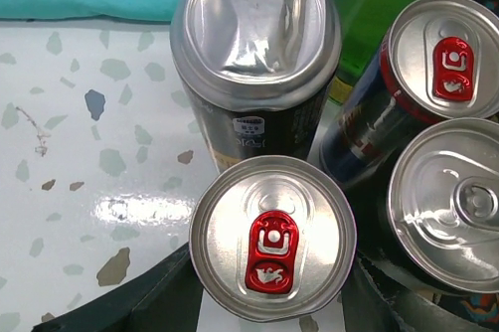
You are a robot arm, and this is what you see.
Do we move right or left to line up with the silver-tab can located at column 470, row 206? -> Right.
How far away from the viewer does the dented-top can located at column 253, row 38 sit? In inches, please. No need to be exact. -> Approximately 4in.
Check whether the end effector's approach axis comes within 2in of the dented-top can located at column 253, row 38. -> No.
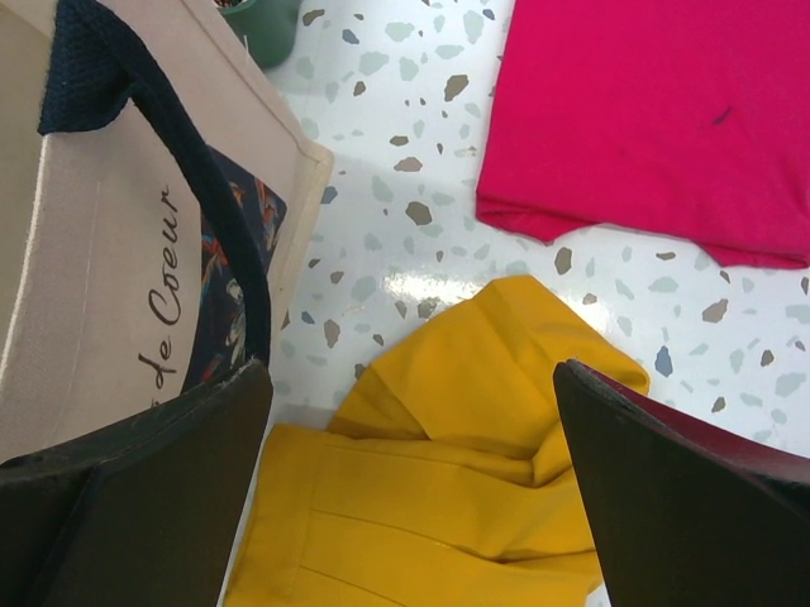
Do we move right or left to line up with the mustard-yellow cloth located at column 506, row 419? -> Right.
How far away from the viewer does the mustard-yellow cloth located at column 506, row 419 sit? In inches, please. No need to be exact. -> Approximately 13in.
